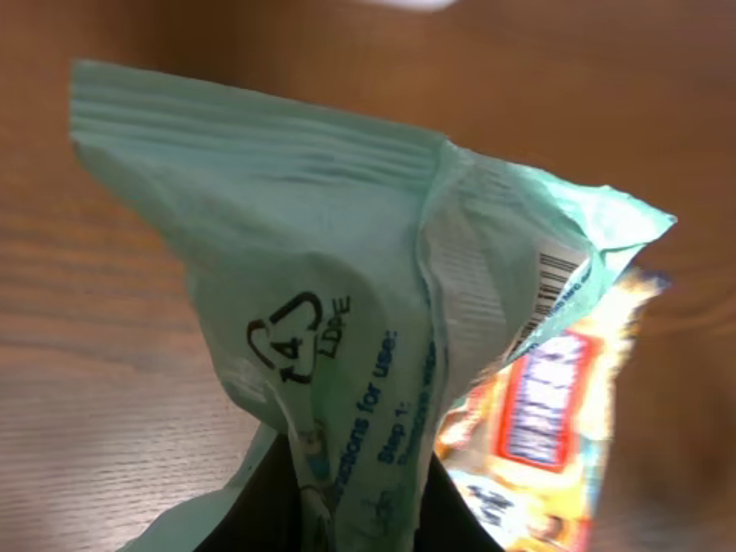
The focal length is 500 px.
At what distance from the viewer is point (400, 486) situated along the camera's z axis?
0.223 ft

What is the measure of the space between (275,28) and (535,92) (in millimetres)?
171

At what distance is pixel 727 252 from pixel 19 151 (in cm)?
49.6

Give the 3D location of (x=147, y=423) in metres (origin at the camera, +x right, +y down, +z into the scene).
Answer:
(-0.112, 0.075, 0.245)

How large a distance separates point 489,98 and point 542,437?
8.01 inches

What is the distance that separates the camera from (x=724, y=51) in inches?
15.53

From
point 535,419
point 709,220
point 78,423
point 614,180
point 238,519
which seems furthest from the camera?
point 709,220

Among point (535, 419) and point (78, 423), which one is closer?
point (78, 423)

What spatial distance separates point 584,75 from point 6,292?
14.22 inches

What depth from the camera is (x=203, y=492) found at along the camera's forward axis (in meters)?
0.261

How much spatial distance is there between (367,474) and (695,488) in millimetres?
481

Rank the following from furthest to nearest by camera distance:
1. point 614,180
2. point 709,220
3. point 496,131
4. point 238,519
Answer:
point 709,220, point 614,180, point 496,131, point 238,519

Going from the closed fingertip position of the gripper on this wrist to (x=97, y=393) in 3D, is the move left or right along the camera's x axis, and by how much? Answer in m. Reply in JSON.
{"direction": "left", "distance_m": 0.125}

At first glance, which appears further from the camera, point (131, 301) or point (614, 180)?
point (614, 180)

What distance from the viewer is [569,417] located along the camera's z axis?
0.291 metres

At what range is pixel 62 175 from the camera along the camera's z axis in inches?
8.63

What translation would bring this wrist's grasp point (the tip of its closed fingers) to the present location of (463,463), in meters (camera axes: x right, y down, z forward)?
(0.060, 0.071, 0.186)

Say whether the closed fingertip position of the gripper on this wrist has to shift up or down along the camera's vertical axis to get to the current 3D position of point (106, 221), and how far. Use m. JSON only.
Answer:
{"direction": "up", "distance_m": 0.060}

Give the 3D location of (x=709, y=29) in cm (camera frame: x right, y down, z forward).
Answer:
(25.5, -18.4, 38.6)

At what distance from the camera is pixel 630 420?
1.289 feet

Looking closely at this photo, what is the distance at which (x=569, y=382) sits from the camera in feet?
0.958

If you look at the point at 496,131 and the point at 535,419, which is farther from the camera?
the point at 496,131

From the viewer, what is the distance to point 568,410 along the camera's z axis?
291mm

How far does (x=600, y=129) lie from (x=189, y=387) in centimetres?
31.3

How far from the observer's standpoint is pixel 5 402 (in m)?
0.218

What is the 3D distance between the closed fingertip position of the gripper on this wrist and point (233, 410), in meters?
0.185

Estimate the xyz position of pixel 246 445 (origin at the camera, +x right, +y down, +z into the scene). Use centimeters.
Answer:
(-6.7, 9.3, 26.8)
